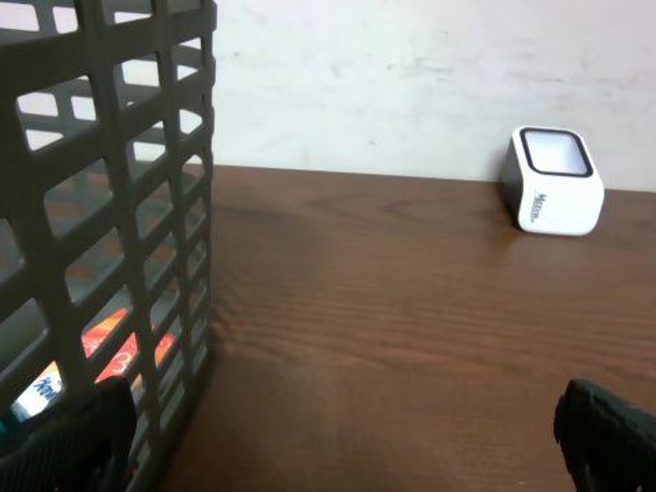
Prompt: From the viewpoint of this shot, is the point at (627, 145) under 1300 millimetres away?
Response: Yes.

Prompt: From the viewpoint of this shot, is the point at (565, 384) under 700 millimetres away?
Response: Yes.

Prompt: From the viewpoint of this shot, is the point at (387, 134) under 1000 millimetres away?
Response: Yes.

Prompt: From the viewpoint of this shot, is the point at (648, 171) under 1200 millimetres away?
Response: Yes.

